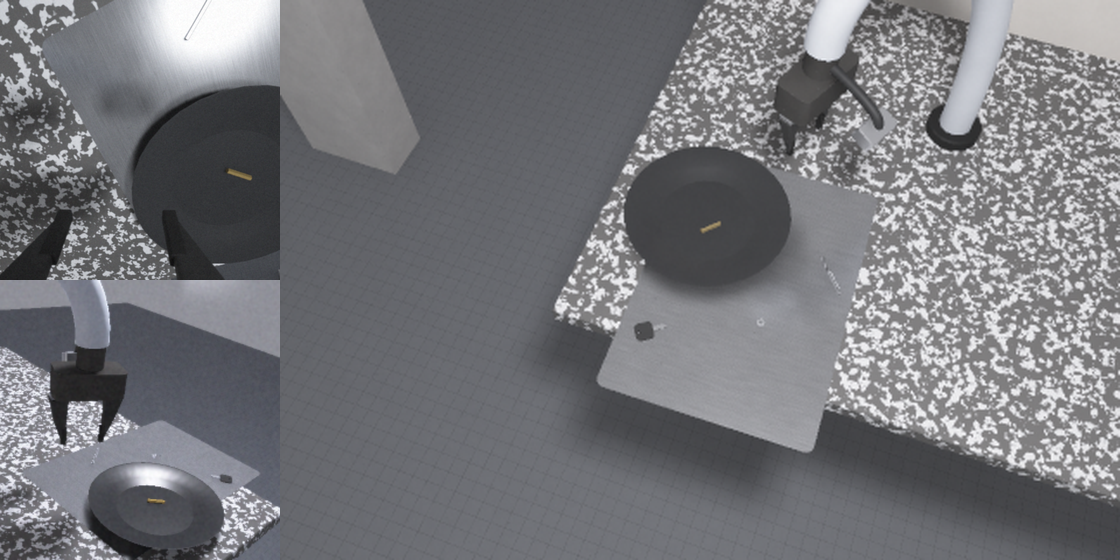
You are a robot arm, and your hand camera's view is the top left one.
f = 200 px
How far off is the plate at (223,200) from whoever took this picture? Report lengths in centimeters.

28.7 cm.

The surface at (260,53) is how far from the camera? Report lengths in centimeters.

21.8 cm.

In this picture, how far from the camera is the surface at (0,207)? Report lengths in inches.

11.2 in.

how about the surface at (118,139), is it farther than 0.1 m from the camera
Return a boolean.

True

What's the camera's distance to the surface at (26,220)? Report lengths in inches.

11.6 in.

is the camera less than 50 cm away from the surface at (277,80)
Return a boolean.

True

